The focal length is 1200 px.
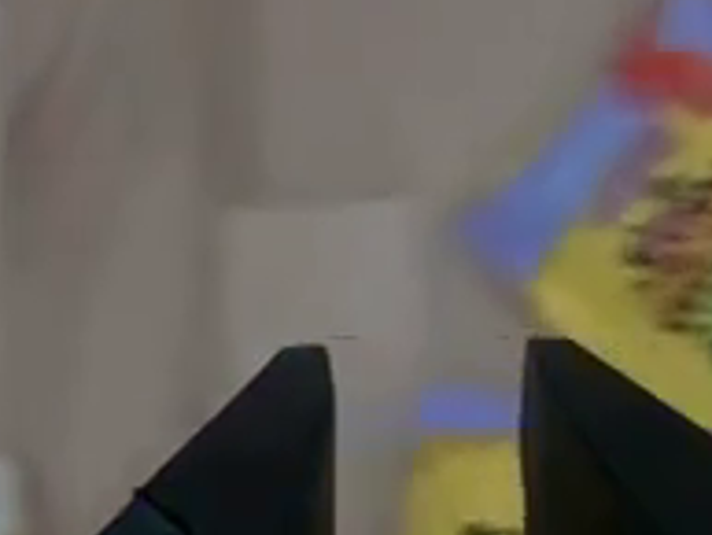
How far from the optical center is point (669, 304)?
0.255 meters

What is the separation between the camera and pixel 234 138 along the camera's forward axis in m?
0.270

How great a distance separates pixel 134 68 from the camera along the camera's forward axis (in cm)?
27.4

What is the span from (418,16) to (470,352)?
7.8 cm

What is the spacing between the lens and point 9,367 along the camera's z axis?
10.32 inches

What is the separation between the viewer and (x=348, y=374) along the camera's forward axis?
0.261 meters

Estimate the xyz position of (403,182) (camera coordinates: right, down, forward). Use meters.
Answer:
(0.010, -0.019, 0.268)

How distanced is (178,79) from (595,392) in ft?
0.643

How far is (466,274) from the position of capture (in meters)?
0.263

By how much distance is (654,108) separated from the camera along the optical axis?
260 mm

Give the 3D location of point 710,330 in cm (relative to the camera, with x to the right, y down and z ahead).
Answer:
(7.3, 1.3, 25.5)

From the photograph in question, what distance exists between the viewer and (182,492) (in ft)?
0.247

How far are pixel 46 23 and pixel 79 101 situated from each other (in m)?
0.021

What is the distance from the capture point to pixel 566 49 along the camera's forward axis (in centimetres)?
27.3

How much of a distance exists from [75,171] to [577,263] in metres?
0.113

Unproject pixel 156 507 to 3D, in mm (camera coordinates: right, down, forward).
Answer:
(-12, 15, 74)
